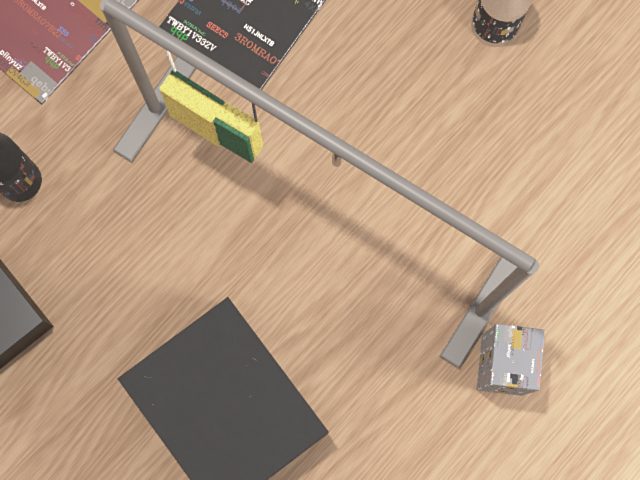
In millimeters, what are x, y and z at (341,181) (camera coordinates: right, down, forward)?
(29, -79, 1662)

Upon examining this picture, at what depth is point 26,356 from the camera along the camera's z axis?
161.9 cm

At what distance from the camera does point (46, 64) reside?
5.505 ft

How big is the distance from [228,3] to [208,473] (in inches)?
25.27

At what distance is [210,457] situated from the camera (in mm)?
1499

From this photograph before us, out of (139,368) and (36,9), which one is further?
(36,9)

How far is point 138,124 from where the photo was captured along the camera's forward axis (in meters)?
1.66

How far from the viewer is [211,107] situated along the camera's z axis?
1383 mm

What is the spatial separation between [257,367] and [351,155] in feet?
1.23

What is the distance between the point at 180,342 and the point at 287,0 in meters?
0.51

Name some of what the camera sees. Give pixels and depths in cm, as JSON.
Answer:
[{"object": "sponge", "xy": [191, 105], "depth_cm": 138.4}]

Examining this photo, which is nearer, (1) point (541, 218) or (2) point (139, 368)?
(2) point (139, 368)

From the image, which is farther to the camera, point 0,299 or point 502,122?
point 502,122

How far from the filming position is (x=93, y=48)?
1.69m

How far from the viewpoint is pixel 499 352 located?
149.1 centimetres

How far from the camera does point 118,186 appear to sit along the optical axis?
1660mm

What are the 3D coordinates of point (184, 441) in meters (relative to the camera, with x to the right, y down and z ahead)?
(-0.166, 0.247, 1.502)

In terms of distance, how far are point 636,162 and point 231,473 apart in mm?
686
